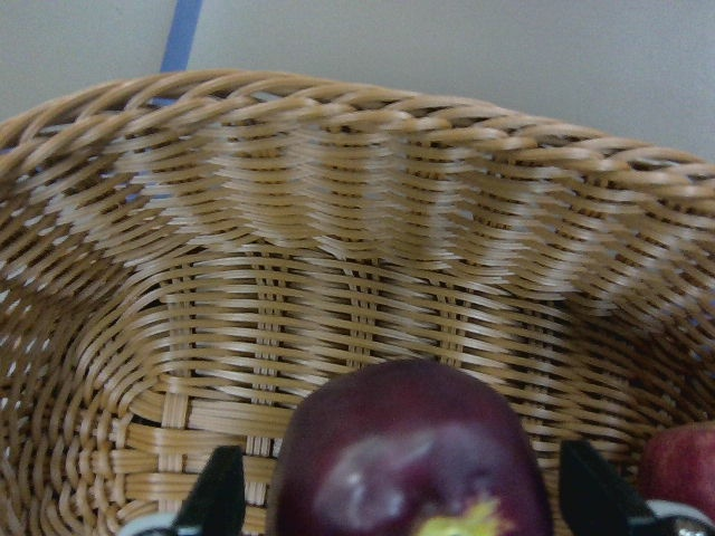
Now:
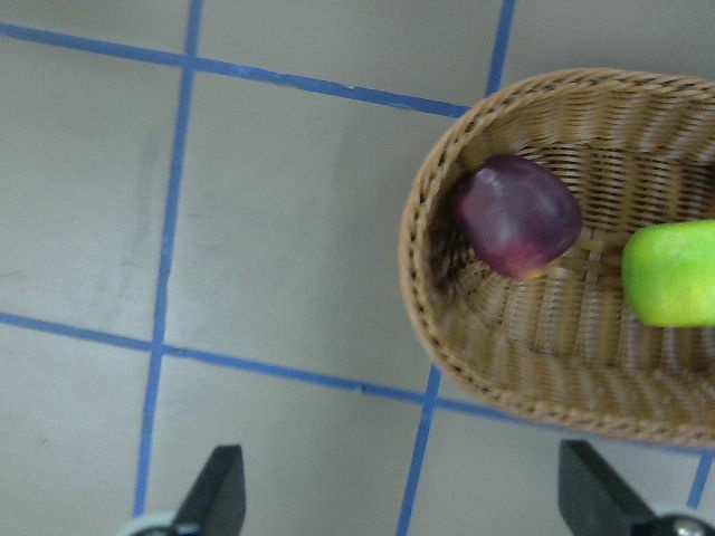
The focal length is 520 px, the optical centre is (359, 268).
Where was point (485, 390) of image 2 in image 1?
out of view
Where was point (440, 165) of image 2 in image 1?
out of view
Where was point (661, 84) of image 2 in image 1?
[413, 111]
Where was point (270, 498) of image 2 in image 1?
out of view
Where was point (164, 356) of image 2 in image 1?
out of view
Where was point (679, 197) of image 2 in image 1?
[508, 362]
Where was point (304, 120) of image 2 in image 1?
out of view
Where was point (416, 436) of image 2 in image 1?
out of view
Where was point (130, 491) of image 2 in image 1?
out of view
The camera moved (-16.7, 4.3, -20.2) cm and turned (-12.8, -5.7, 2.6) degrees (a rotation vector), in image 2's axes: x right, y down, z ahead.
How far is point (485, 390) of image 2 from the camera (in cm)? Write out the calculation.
Match in image 1: out of view, so can't triangulate
Estimated depth ~ 36.1 cm
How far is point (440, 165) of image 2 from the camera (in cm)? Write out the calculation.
Match in image 1: out of view, so can't triangulate
Estimated depth ~ 34.1 cm
